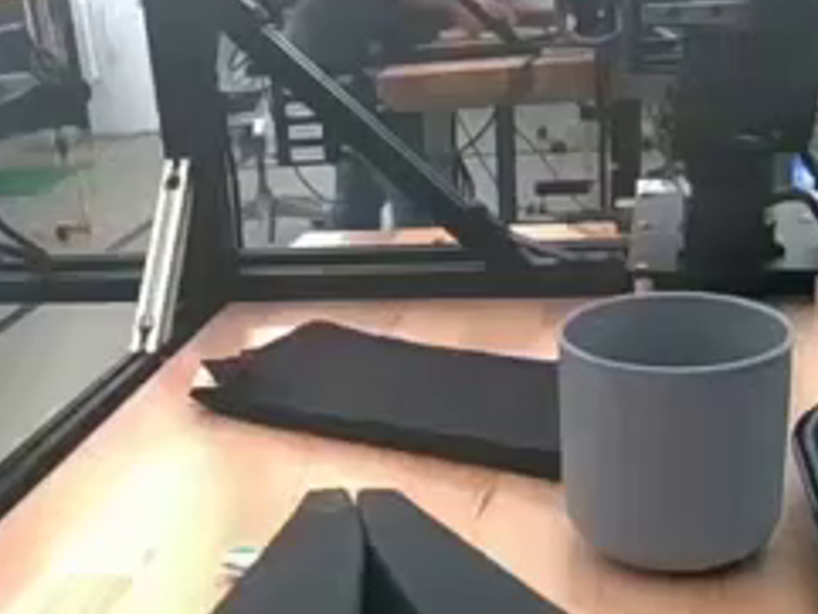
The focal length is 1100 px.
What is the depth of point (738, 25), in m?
0.534
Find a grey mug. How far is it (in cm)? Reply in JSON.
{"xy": [643, 473], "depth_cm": 39.9}
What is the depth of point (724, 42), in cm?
54.5
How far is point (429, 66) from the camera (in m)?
1.966
